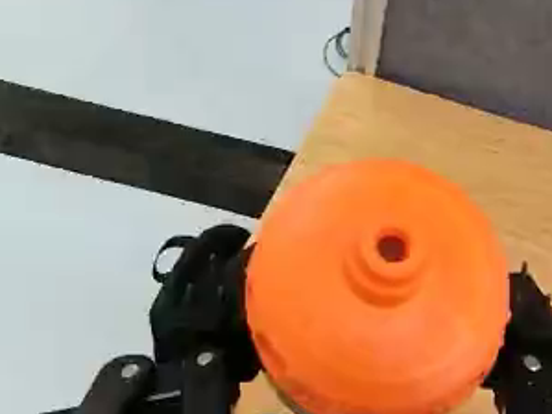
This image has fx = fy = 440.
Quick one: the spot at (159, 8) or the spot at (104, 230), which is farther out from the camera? the spot at (159, 8)
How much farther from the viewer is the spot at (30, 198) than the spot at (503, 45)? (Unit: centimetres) 91 cm
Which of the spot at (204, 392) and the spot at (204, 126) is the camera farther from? the spot at (204, 126)
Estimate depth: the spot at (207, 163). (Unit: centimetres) 144 cm
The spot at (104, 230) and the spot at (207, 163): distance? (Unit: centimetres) 34 cm
